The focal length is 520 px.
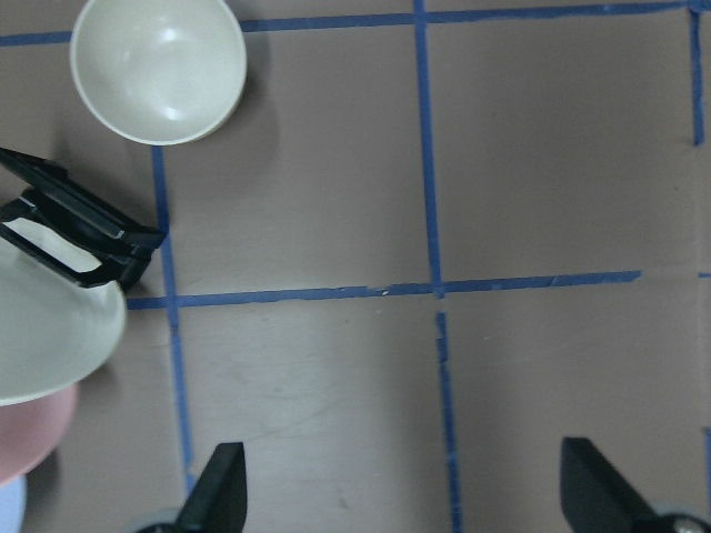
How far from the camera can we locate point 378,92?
1.496 feet

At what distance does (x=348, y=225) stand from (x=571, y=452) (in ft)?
1.12

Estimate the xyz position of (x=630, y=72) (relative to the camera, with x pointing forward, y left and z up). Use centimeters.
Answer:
(45.7, -24.2, 17.4)

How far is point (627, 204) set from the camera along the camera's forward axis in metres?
0.46

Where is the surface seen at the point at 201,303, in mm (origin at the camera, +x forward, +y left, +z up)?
(463, 141, -32)

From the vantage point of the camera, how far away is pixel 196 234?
0.46 meters

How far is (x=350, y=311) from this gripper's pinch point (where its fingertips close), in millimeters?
306

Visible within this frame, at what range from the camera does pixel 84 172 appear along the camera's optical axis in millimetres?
456

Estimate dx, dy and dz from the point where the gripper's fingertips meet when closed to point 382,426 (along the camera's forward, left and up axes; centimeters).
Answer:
(31.1, -1.0, -8.7)

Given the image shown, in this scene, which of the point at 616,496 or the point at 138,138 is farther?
the point at 138,138

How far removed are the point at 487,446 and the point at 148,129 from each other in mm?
408

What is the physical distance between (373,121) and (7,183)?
331 mm

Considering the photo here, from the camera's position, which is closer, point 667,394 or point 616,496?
point 616,496

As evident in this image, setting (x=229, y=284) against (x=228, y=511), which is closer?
(x=228, y=511)

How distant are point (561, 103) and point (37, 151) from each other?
467 millimetres

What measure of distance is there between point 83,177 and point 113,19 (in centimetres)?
13.5

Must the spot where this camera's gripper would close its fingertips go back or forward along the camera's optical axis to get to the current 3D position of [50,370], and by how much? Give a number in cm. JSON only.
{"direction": "forward", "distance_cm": 19.8}

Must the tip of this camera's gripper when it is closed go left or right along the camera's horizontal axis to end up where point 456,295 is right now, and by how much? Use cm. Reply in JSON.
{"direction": "right", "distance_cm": 7.6}

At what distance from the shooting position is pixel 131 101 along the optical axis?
0.44m

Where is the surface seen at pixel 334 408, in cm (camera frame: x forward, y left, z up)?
(47.0, 2.1, -12.7)

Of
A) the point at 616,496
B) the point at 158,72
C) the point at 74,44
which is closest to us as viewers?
the point at 616,496

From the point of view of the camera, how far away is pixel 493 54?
0.46 meters

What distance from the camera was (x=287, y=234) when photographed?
0.46 meters

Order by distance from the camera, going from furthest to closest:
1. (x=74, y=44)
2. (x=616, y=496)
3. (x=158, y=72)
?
(x=158, y=72)
(x=74, y=44)
(x=616, y=496)

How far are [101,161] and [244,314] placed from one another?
18.5 cm

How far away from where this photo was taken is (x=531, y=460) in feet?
1.55

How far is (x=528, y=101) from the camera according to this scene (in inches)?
18.02
